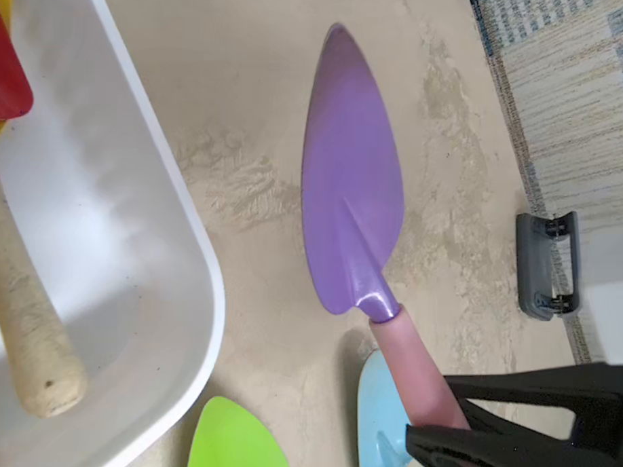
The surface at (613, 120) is 8.1 centimeters above the floor.
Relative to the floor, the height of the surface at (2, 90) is 2.7 centimeters.
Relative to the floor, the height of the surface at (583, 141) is 4.7 centimeters.
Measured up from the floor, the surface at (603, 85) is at 8.1 centimeters.
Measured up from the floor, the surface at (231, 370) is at 0.0 centimeters.
